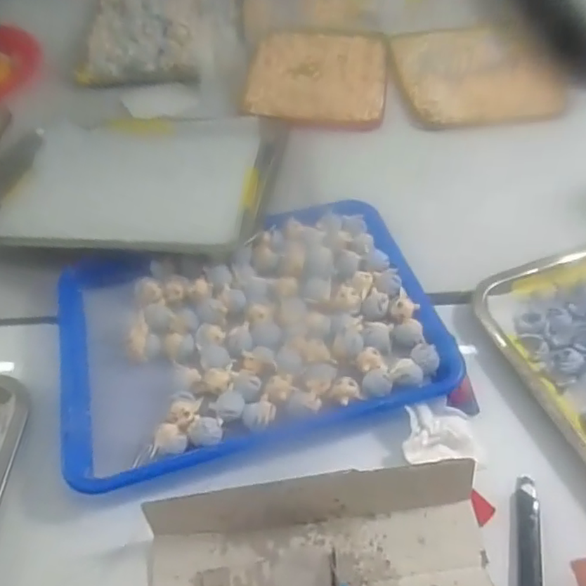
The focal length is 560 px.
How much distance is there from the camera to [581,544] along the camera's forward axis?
39.4 centimetres

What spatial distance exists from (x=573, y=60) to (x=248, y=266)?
21.77 inches

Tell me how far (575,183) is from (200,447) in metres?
0.552

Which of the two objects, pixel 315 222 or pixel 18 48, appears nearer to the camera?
pixel 315 222

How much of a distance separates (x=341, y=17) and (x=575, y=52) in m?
0.375

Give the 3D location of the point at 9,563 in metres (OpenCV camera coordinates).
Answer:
(-0.200, 0.190, 0.392)

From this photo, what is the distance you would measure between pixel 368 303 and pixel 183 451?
0.210 meters

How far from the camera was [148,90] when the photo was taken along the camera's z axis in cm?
82.4

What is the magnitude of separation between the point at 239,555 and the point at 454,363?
23.3 centimetres

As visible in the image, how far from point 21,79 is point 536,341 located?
797mm

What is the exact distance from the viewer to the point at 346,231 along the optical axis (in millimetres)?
575

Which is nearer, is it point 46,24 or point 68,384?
point 68,384

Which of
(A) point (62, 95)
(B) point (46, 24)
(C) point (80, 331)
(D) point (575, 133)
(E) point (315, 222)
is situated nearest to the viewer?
(C) point (80, 331)

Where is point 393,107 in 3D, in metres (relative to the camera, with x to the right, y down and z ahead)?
(0.136, -0.250, 0.751)

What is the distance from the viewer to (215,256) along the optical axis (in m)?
0.565

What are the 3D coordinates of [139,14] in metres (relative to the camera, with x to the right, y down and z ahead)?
(-0.250, -0.454, 0.907)

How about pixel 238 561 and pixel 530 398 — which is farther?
pixel 530 398

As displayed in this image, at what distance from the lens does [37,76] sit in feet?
2.781

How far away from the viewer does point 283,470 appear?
43.9 centimetres

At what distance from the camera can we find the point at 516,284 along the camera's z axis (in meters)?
0.548

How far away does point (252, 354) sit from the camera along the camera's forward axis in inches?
19.20

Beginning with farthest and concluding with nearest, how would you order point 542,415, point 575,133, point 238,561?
point 575,133 > point 542,415 > point 238,561

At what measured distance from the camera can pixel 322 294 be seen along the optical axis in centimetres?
52.7
